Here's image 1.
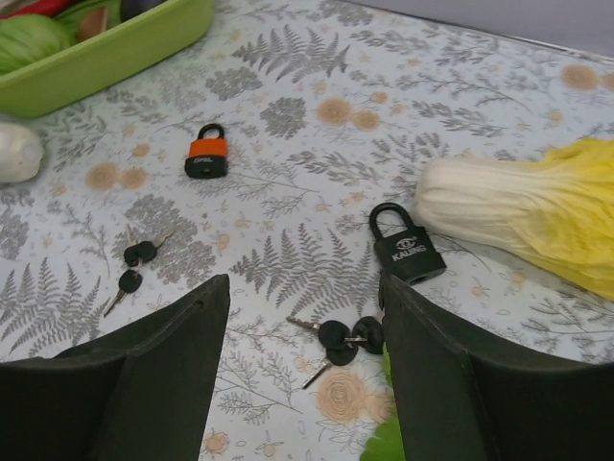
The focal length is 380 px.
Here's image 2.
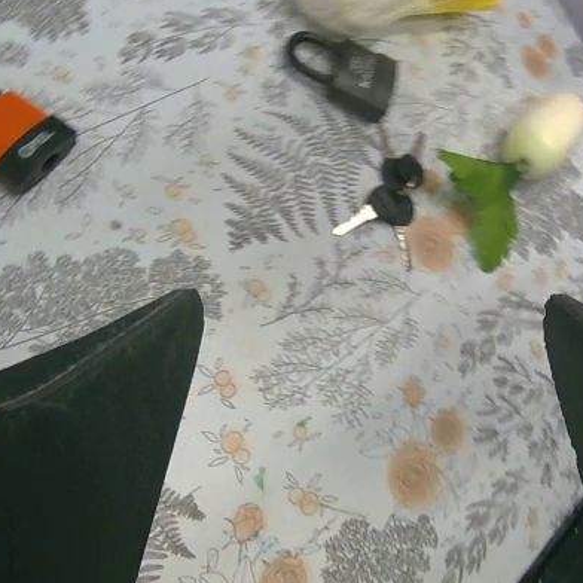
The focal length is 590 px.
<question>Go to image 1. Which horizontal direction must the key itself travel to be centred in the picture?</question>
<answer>right</answer>
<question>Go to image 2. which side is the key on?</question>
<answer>right</answer>
